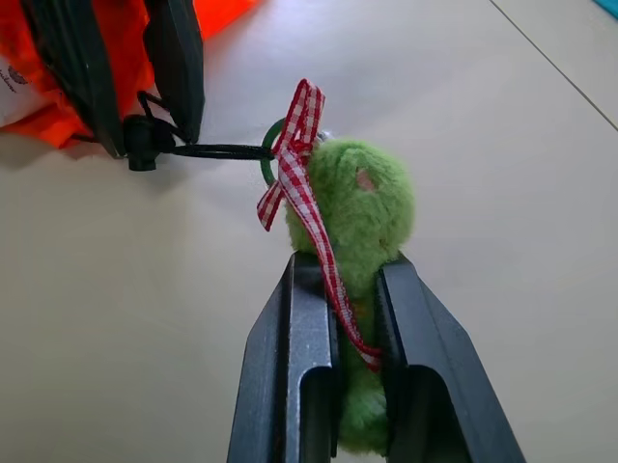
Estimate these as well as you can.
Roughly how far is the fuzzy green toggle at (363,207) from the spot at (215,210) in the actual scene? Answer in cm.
9.4 cm

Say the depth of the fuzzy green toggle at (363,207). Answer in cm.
7.6 cm

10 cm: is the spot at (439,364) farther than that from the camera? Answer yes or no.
no

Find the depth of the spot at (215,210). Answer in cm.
15.8 cm

